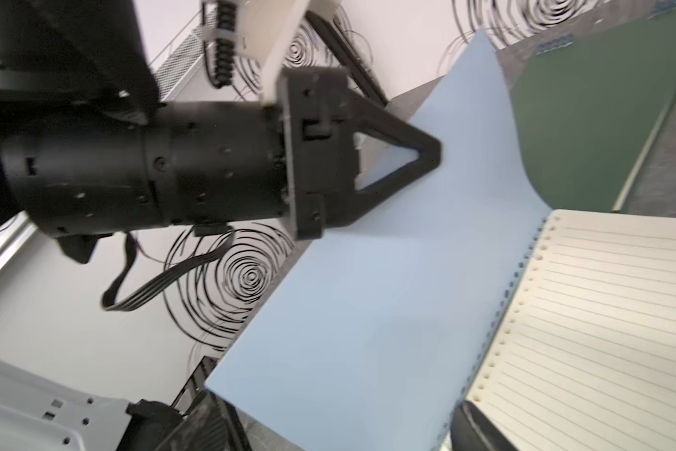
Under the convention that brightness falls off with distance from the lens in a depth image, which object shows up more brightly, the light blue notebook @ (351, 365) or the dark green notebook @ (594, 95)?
the light blue notebook
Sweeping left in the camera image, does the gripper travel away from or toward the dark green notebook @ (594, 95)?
away from
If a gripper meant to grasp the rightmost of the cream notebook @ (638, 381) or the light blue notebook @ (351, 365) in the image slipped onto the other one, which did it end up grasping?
the light blue notebook
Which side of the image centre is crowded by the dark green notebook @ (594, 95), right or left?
right
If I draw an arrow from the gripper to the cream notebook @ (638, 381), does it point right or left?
right
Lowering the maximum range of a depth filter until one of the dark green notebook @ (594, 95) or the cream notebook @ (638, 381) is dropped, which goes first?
the dark green notebook
